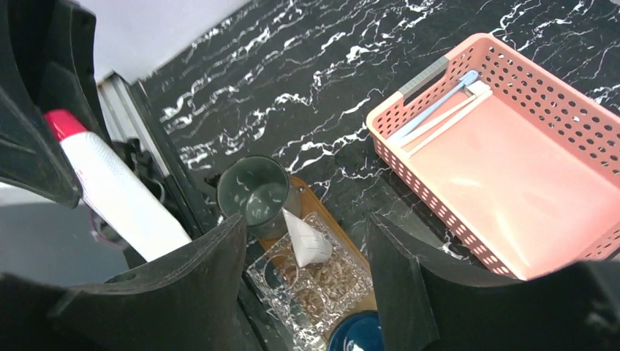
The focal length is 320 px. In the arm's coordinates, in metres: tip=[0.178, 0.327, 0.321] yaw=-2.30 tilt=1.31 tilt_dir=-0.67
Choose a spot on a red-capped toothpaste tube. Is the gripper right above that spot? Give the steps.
Red-capped toothpaste tube: at (117, 195)
Where the gripper would land: (353, 282)
Offset right in the image ≈ -0.111 m
Offset up in the image ≈ 0.024 m
Image right, in the arm's axes = (cos(yaw), sin(yaw)) = (cos(-2.30), sin(-2.30)) = (-0.666, -0.746)
Image up, in the arm's axes = (-sin(yaw), cos(yaw)) = (0.746, -0.666)
Move = offset right × image right + offset up × image up = -0.111 × (-0.666, -0.746) + 0.024 × (0.746, -0.666) = (0.092, 0.067) m
New position = tip + move = (0.178, 0.327) + (0.092, 0.067) = (0.270, 0.394) m
Distance to move = √(0.092² + 0.067²) = 0.114 m
Lined up (within 0.02 m)? 0.114 ≥ 0.02, so no
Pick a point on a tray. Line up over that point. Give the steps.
Tray: at (515, 178)
Where the gripper would land: (353, 282)
Offset right in the image ≈ 0.224 m
Offset up in the image ≈ 0.125 m
Image right, in the arm's axes = (cos(yaw), sin(yaw)) = (cos(-2.30), sin(-2.30)) = (-0.666, -0.746)
Image up, in the arm's axes = (-sin(yaw), cos(yaw)) = (0.746, -0.666)
Move = offset right × image right + offset up × image up = 0.224 × (-0.666, -0.746) + 0.125 × (0.746, -0.666) = (-0.056, -0.250) m
New position = tip + move = (0.178, 0.327) + (-0.056, -0.250) = (0.122, 0.077) m
Distance to move = √((-0.056)² + (-0.250)²) = 0.256 m
Lined up already (within 0.02 m)? 0.256 ≥ 0.02, so no
